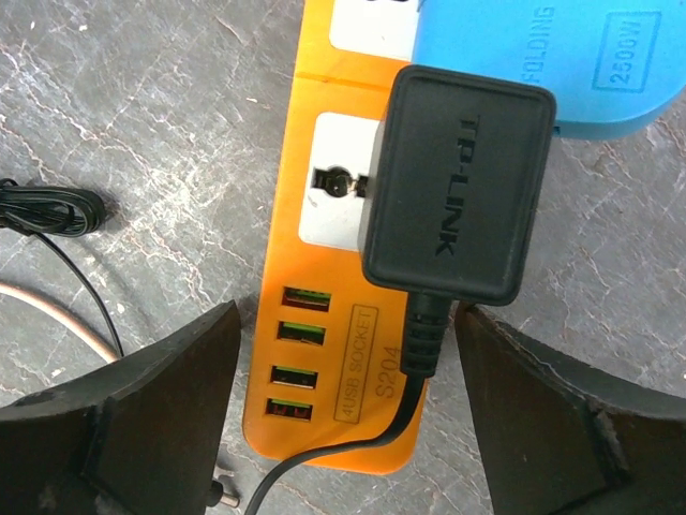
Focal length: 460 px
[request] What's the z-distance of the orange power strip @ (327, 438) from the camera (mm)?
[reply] 126 millimetres
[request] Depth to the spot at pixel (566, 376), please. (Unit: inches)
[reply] 3.4 inches
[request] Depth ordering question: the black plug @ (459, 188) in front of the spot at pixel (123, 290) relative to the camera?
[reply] yes
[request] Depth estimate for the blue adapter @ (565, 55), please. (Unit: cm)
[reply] 8.9 centimetres
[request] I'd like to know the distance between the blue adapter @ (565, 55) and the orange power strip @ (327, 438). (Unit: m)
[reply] 0.107 metres
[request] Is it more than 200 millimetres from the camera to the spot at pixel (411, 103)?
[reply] no
